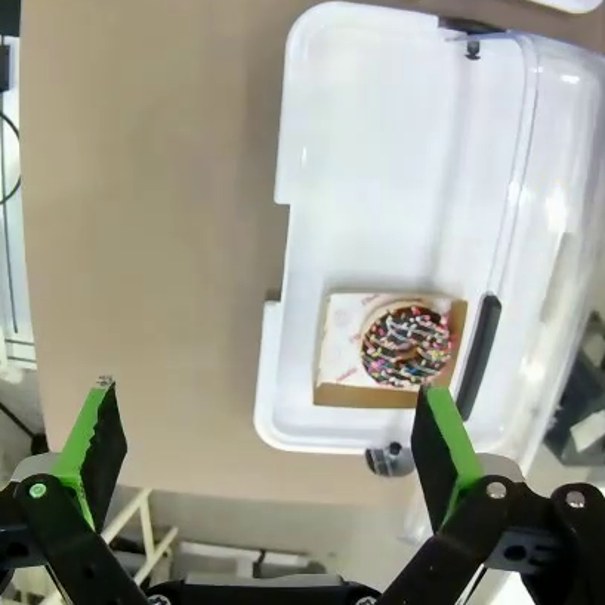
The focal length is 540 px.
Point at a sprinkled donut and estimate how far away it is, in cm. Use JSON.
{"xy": [407, 339], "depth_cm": 49.4}
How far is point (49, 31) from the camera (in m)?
0.449
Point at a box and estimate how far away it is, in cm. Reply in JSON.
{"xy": [364, 372], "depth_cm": 54.5}
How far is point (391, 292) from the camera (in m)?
0.513
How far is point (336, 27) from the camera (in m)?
0.418
